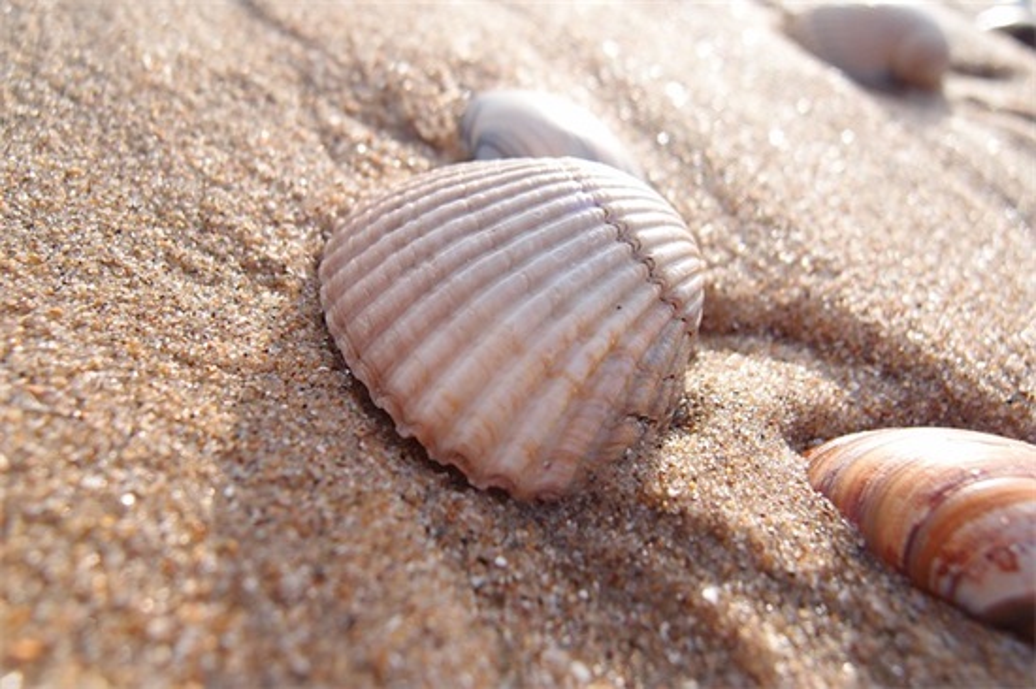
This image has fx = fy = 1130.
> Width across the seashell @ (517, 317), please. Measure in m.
0.031
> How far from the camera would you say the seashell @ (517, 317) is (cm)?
9.1
